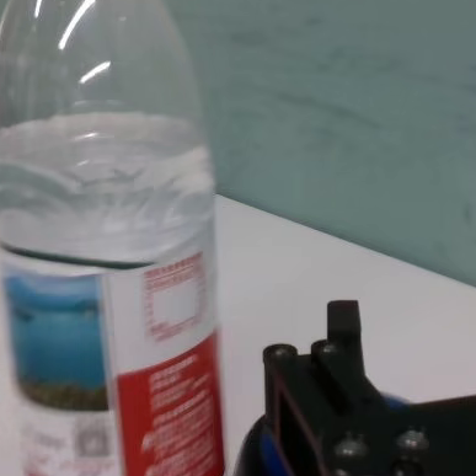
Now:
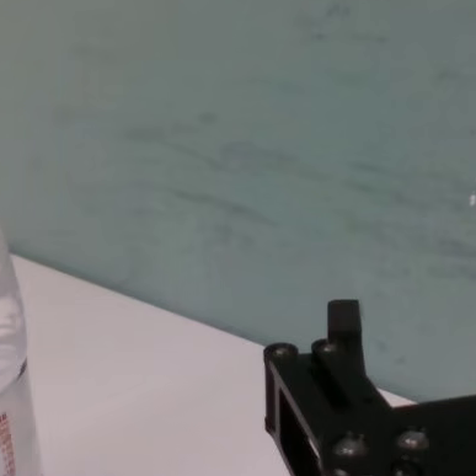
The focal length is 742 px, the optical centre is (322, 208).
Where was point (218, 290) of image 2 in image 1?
[318, 194]
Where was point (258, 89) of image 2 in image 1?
out of view
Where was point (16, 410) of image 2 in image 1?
[208, 251]
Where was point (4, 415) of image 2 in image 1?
[201, 253]
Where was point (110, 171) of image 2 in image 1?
[212, 76]
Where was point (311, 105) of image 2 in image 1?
[429, 6]
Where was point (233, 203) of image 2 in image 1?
[338, 108]
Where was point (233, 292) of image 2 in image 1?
[333, 196]
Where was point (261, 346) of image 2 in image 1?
[360, 248]
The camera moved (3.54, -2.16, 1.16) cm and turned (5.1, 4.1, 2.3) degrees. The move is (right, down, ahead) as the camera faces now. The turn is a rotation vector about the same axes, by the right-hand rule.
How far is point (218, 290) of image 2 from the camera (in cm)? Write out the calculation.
Same point in image 1: (318, 194)
Lens distortion: small
With the camera's turn undone = (318, 194) rotated by (-5.1, -4.1, -2.3) degrees = (265, 261)
Shift in x = 265 - 218 = 47 px
Pixels from centre = 265 - 322 = -57 px
Depth = (focal length * move right - pixels from centre * move ahead) / shift = (742 * 3.54 - (-57) * 1.16) / 47 = (2626.68 - (-66.12)) / 47 = 2692.8 / 47 = 57.3 cm
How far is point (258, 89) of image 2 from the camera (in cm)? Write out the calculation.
Same point in image 1: out of view, so can't triangulate
Depth by eye: about 50.1 cm
